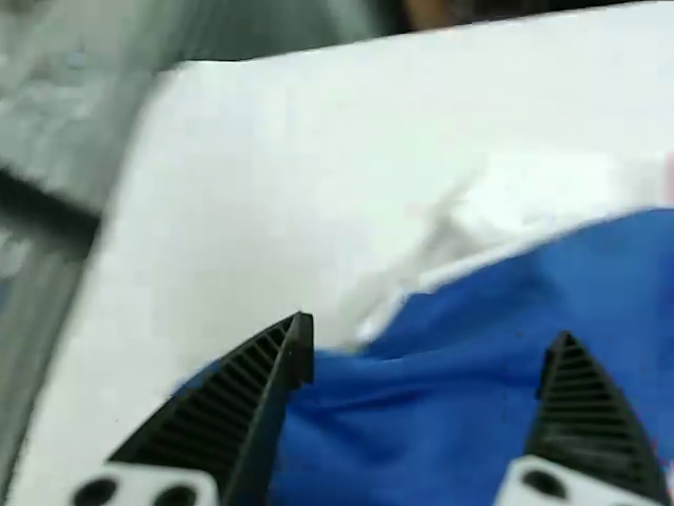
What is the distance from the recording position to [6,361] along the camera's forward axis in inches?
16.73

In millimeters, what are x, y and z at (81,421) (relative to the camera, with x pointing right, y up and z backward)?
(-204, -134, -381)

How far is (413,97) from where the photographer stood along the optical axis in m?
0.362

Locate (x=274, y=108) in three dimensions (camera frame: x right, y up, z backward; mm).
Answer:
(-54, 125, -411)

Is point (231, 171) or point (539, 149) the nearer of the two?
point (539, 149)

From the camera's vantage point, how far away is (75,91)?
54.5 cm

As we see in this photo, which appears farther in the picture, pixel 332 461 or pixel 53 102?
pixel 53 102

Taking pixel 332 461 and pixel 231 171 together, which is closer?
pixel 332 461

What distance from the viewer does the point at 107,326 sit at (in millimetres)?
402

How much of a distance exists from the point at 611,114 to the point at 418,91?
132 millimetres

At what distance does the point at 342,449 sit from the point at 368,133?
0.227 m

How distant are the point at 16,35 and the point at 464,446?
61.0 cm

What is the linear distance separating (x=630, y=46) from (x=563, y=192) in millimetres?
111

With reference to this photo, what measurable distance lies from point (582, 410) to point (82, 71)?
0.625m

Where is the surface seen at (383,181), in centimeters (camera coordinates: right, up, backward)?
(3.4, 5.2, -34.8)

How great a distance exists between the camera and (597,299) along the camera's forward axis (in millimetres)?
270

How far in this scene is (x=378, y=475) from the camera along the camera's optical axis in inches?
11.18

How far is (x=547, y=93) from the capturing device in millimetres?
324

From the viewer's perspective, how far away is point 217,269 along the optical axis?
1.244 ft

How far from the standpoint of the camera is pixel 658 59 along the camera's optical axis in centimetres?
30.3

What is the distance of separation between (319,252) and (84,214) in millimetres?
268

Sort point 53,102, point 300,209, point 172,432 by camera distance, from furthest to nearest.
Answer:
point 53,102 → point 300,209 → point 172,432

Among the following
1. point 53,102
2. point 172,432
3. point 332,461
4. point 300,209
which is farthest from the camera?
point 53,102
